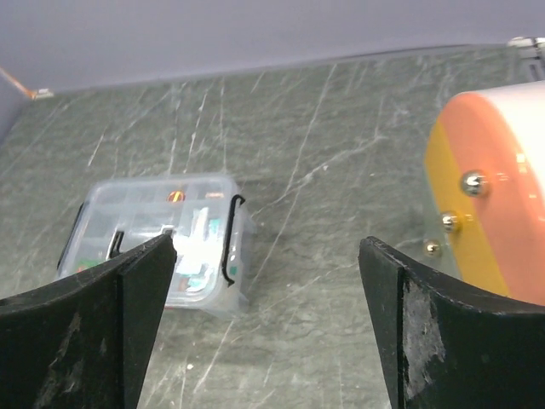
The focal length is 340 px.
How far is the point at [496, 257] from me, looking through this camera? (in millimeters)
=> 270 millimeters from the camera.
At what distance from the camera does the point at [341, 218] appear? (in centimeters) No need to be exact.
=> Maybe 51 centimeters.
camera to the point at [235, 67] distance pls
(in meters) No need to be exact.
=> Estimated at 0.73 meters.
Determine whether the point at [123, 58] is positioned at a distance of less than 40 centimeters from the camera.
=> No
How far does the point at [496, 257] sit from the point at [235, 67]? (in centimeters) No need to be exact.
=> Around 64 centimeters.
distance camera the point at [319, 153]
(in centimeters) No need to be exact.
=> Around 58 centimeters.
